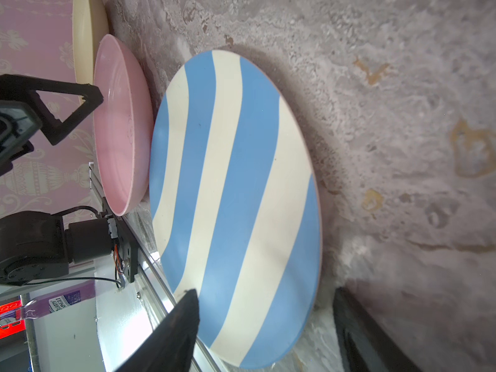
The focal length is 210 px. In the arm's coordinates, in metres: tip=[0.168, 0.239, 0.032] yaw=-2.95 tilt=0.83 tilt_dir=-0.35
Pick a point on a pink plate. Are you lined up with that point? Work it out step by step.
Pink plate: at (124, 119)
Where the gripper would land if it went straight down: (288, 285)
Gap right in the picture ~ -0.285 m
Gap up in the picture ~ 0.117 m
Picture right, in the arm's axes = (cos(yaw), sin(yaw)) = (cos(-2.95), sin(-2.95)) = (-0.982, -0.190)
Picture up, in the arm's axes = (-sin(yaw), cos(yaw)) = (0.190, -0.982)
Move = gap right * picture right + gap up * picture up = -0.285 * (-0.982, -0.190) + 0.117 * (0.190, -0.982) = (0.302, -0.061) m
New position = tip + move = (0.168, 0.239) + (0.302, -0.061) = (0.470, 0.178) m
Distance to move = sqrt(0.302**2 + (-0.061)**2) = 0.308 m
Lined up (within 0.02 m)? 0.308 >= 0.02, so no
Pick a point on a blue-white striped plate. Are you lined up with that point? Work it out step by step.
Blue-white striped plate: at (236, 205)
Where the gripper would land if it went straight down: (288, 285)
Gap right in the picture ~ -0.045 m
Gap up in the picture ~ 0.033 m
Picture right, in the arm's axes = (cos(yaw), sin(yaw)) = (cos(-2.95), sin(-2.95)) = (-0.982, -0.190)
Picture up, in the arm's axes = (-sin(yaw), cos(yaw)) = (0.190, -0.982)
Move = gap right * picture right + gap up * picture up = -0.045 * (-0.982, -0.190) + 0.033 * (0.190, -0.982) = (0.050, -0.024) m
New position = tip + move = (0.168, 0.239) + (0.050, -0.024) = (0.218, 0.215) m
Distance to move = sqrt(0.050**2 + (-0.024)**2) = 0.055 m
Lined up (within 0.02 m)? 0.055 >= 0.02, so no
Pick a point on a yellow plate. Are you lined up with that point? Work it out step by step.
Yellow plate: at (91, 24)
Where the gripper would land if it went straight down: (288, 285)
Gap right in the picture ~ -0.311 m
Gap up in the picture ~ 0.236 m
Picture right, in the arm's axes = (cos(yaw), sin(yaw)) = (cos(-2.95), sin(-2.95)) = (-0.982, -0.190)
Picture up, in the arm's axes = (-sin(yaw), cos(yaw)) = (0.190, -0.982)
Move = gap right * picture right + gap up * picture up = -0.311 * (-0.982, -0.190) + 0.236 * (0.190, -0.982) = (0.350, -0.173) m
New position = tip + move = (0.168, 0.239) + (0.350, -0.173) = (0.518, 0.066) m
Distance to move = sqrt(0.350**2 + (-0.173)**2) = 0.390 m
Lined up (within 0.02 m)? 0.390 >= 0.02, so no
